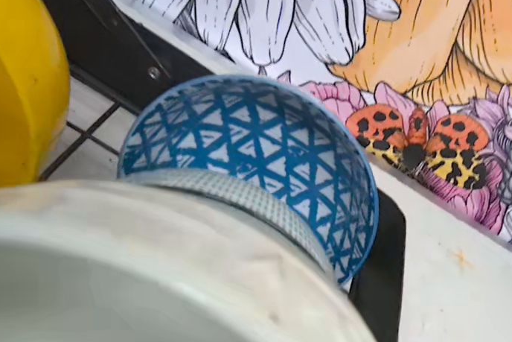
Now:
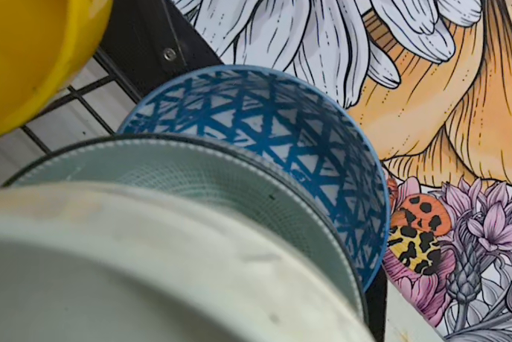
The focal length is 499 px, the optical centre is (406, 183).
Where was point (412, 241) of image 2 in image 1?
[454, 161]
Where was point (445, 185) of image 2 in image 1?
[472, 100]
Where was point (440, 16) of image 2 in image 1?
out of view
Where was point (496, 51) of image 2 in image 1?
out of view
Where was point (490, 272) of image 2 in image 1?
out of view
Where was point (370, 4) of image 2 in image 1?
out of view
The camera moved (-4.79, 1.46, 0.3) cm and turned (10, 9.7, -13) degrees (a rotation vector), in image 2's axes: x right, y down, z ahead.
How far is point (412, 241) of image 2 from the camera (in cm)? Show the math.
Match in image 1: (454, 161)
Lens distortion: small
With the camera's turn undone = (454, 161) rotated by (-10, -9.7, 13) degrees = (364, 250)
Parallax in x = 364 - 412 = -48 px
Pixels from centre = 364 - 406 = -42 px
Depth = (focal length * move right - pixels from centre * move ahead) / parallax = (499 * (-4.79) - (-42) * 0.3) / (-48) = (-2390.21 - (-12.6)) / (-48) = -2377.61 / (-48) = 49.5 cm
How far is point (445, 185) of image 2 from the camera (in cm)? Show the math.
Match in image 1: (472, 100)
Lens distortion: small
With the camera's turn undone = (472, 100) rotated by (-10, -9.7, 13) degrees = (394, 195)
Parallax in x = 394 - 445 = -51 px
Pixels from centre = 394 - 406 = -12 px
Depth = (focal length * move right - pixels from centre * move ahead) / parallax = (499 * (-4.79) - (-12) * 0.3) / (-51) = (-2390.21 - (-3.6)) / (-51) = -2386.61 / (-51) = 46.8 cm
